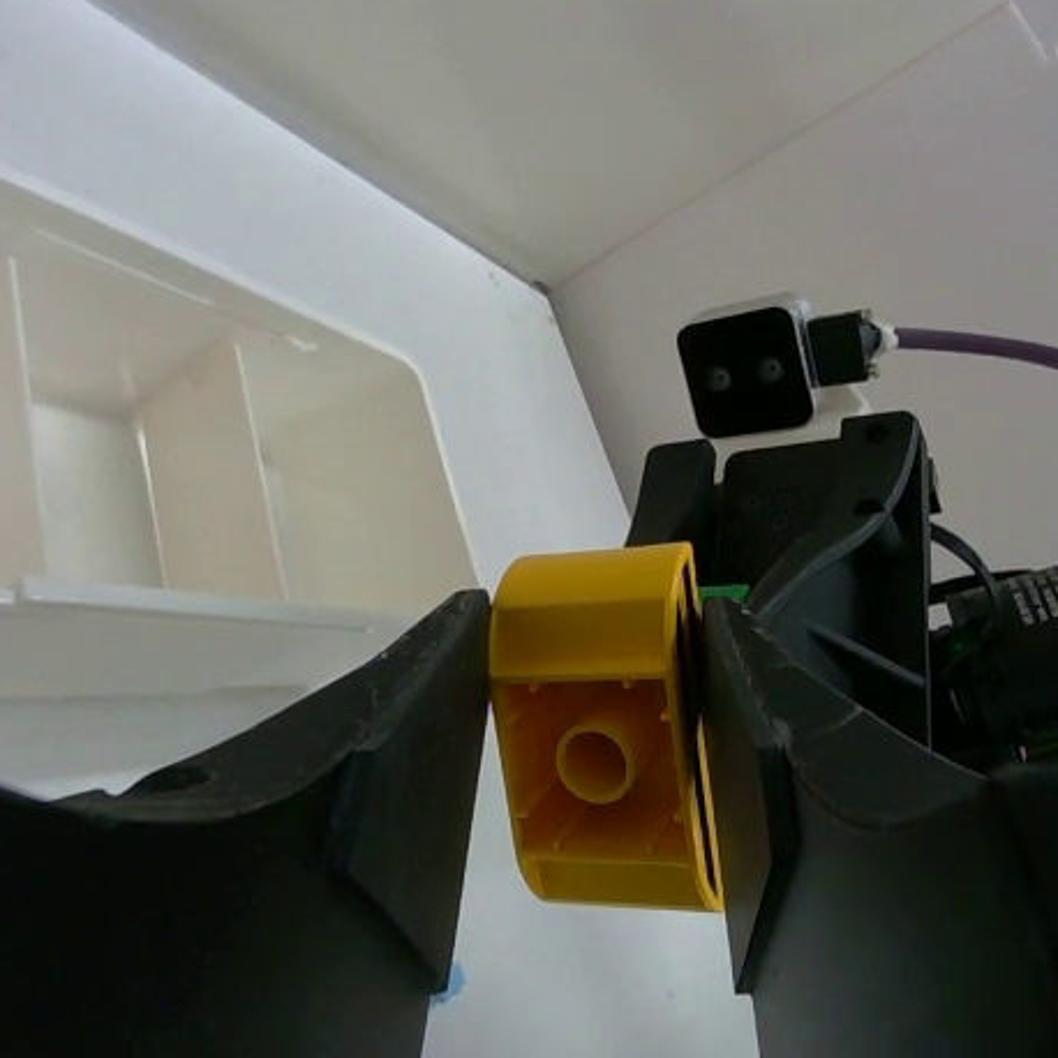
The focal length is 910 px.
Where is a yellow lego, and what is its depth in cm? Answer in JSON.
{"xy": [590, 629], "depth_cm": 13.7}
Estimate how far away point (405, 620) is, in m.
0.341
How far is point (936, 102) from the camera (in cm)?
82.0
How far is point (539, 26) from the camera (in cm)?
65.0
